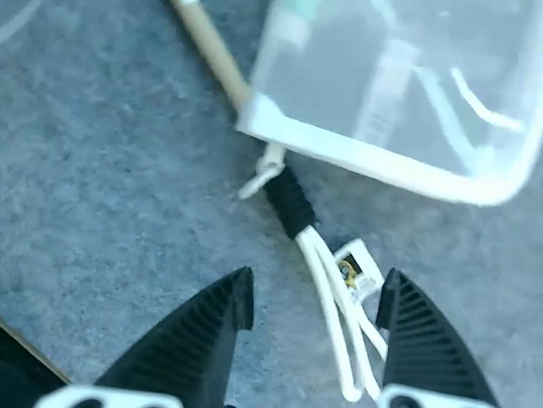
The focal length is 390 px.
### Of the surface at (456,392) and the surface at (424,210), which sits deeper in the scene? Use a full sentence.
Of the surface at (456,392) and the surface at (424,210), the more remote from the camera is the surface at (424,210).

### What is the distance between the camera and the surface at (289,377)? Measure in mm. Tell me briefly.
The depth at the surface at (289,377) is 203 mm.

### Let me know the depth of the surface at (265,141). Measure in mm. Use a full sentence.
The z-distance from the camera to the surface at (265,141) is 190 mm.

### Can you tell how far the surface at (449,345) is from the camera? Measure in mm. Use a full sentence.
Relative to the camera, the surface at (449,345) sits at a depth of 90 mm.

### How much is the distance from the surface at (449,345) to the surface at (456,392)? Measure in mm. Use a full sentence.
The surface at (456,392) lies at a distance from the surface at (449,345) of about 15 mm.

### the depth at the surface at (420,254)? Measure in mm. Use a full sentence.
The distance from the camera to the surface at (420,254) is 197 mm.

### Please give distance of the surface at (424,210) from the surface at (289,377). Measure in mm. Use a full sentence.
The 3D distance between the surface at (424,210) and the surface at (289,377) comes to 112 mm.

